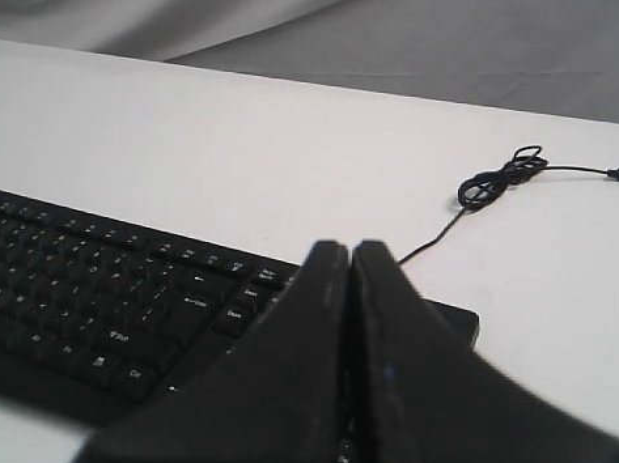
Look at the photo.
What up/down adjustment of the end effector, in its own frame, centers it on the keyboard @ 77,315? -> Down: 161 millimetres
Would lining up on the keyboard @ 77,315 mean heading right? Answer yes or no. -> No
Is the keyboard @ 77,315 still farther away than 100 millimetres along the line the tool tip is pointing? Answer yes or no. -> Yes
